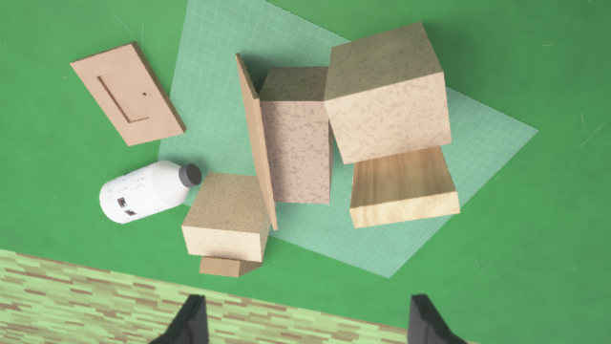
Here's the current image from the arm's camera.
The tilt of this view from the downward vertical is 39 deg.
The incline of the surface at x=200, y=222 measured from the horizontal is 90 deg.
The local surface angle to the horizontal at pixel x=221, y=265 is 49 deg.
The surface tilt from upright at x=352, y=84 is 0 deg.
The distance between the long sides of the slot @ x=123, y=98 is 1.3 inches.
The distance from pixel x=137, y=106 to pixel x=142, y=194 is 4.4 inches.
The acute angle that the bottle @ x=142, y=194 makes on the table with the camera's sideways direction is 26 deg.
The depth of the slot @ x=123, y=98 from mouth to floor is 0.2 inches.
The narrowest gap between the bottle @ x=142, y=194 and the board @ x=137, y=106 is 1.1 inches.
